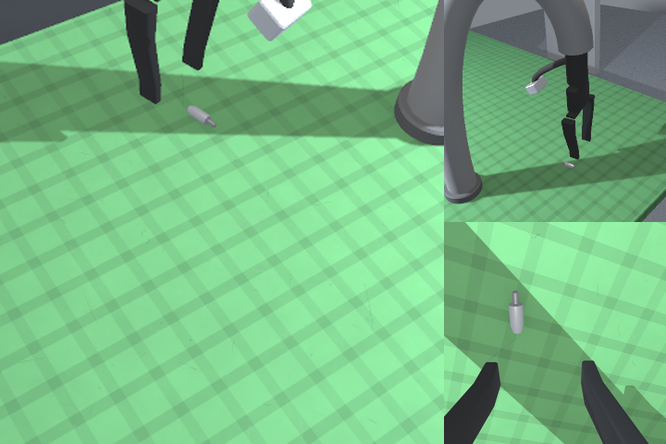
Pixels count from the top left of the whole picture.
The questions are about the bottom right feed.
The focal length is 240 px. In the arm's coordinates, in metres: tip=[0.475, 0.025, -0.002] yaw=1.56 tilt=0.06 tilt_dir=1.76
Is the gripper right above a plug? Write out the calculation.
Plug: pixel (516, 313)
Going straight down, the gripper lands at: (539, 337)
Gap right in the picture ≈ -0.018 m
Gap up in the picture ≈ 0.031 m
Picture right, in the arm's axes = (cos(yaw), sin(yaw)) = (cos(1.56), sin(1.56)) = (0.011, 1.000)
Picture up, in the arm's axes = (-sin(yaw), cos(yaw)) = (-1.000, 0.011)
Move = gap right × picture right + gap up × picture up = -0.018 × (0.011, 1.000) + 0.031 × (-1.000, 0.011) = (-0.031, -0.018) m
New position = tip + move = (0.475, 0.025) + (-0.031, -0.018) = (0.444, 0.007) m
Distance to move = √((-0.031)² + (-0.018)²) = 0.036 m
Lined up (within 0.02 m)? 0.036 ≥ 0.02, so no
